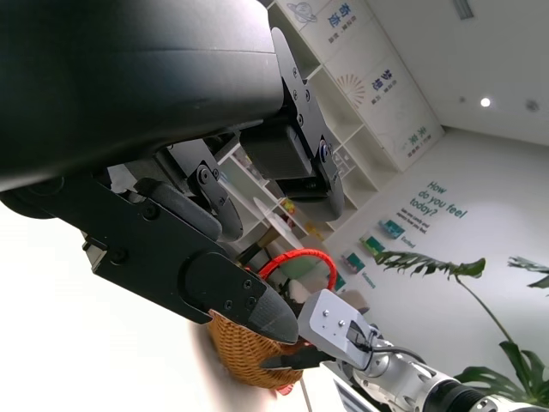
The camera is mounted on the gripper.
(1) Has the point at (x=294, y=30) got more than 8 metres of space between it and the camera?
Solution: no
(2) What distance separates the point at (x=473, y=12) from the camera? Round it.
Solution: approximately 2.4 metres
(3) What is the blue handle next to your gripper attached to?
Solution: The handle is red, not blue; it's by the basket.
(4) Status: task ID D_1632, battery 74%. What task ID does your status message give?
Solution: D_1632
(5) What depth would a depth sensor at the camera report for the point at (x=146, y=312)? Round it.
Solution: approximately 0.5 metres
(6) Tell me the distance between the camera and the basket seen at (x=244, y=347). Round it.
Solution: approximately 0.5 metres
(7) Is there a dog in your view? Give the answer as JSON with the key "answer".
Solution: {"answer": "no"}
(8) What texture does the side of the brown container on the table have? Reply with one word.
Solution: Woven
